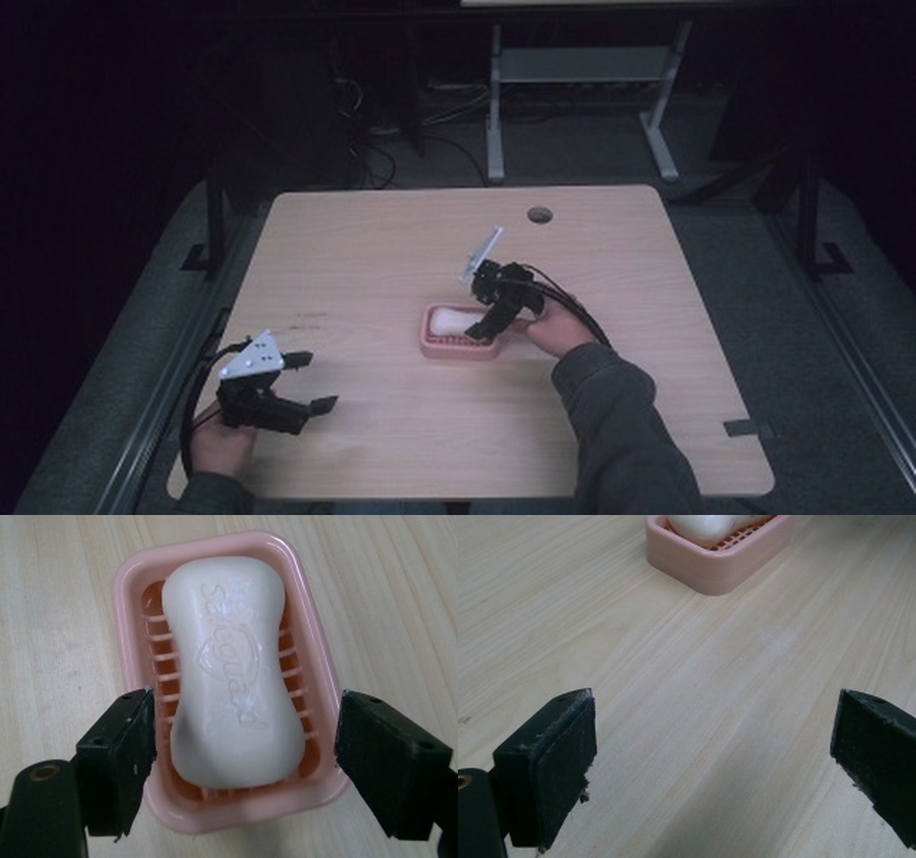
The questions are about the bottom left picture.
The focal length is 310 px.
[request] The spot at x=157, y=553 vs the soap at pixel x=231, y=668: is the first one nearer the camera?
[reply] no
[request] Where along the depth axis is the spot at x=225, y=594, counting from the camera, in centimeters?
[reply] about 11.8 cm
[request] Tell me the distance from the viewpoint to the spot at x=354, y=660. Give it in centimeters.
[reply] about 16.7 cm
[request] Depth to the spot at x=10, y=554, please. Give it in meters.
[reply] about 0.169 m
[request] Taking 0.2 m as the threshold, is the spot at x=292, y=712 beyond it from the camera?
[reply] no
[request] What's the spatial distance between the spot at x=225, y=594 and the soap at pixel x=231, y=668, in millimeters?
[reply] about 29 mm
